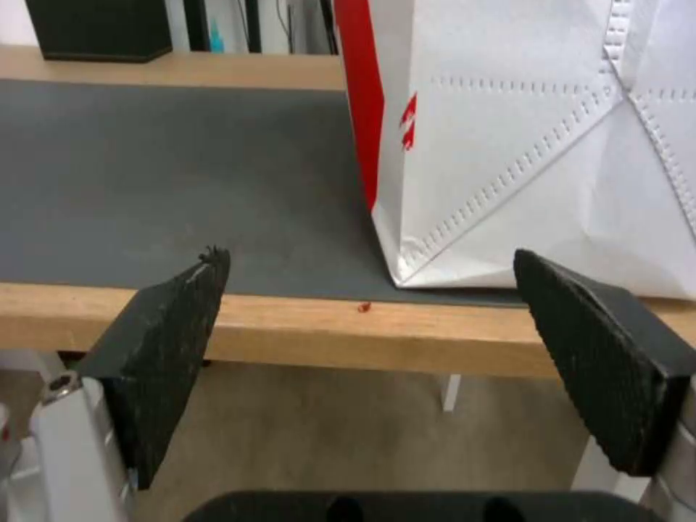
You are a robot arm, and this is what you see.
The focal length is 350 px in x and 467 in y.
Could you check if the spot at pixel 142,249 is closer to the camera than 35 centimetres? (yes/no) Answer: Yes.
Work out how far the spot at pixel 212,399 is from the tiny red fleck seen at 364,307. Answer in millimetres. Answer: Roughly 1129 millimetres.
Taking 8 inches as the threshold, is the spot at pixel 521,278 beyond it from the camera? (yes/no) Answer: No.
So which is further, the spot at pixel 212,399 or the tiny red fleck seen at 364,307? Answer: The spot at pixel 212,399.
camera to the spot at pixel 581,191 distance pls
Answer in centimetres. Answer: Roughly 18.4 centimetres.
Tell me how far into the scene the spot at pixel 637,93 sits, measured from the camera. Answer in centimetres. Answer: Roughly 16.6 centimetres.
